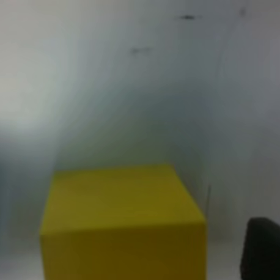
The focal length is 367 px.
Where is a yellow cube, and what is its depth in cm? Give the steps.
Location: (123, 225)
Opposite edges: (40, 228), (207, 228)
Apparent size = 207 - 40 = 167 px
Physical size ~ 3.8 cm
Distance = focal length * physical size / apparent size = 367 * 3.8 / 167 = 8.4 cm
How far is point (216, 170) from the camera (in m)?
0.115
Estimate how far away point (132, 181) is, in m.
0.108
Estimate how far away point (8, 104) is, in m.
0.108
